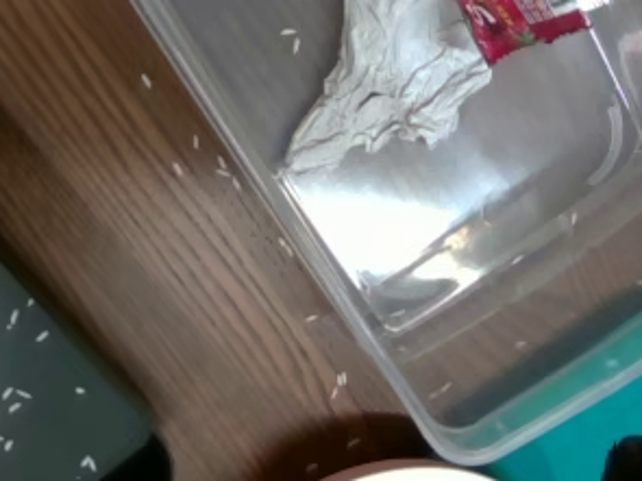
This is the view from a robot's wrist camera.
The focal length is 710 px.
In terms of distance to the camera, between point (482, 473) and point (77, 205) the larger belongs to point (482, 473).
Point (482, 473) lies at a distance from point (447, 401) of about 4.7 cm.
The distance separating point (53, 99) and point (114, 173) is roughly 4.1 cm.
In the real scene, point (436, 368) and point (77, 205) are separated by 19.2 cm, point to point.
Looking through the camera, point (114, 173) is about 30.9 cm away.
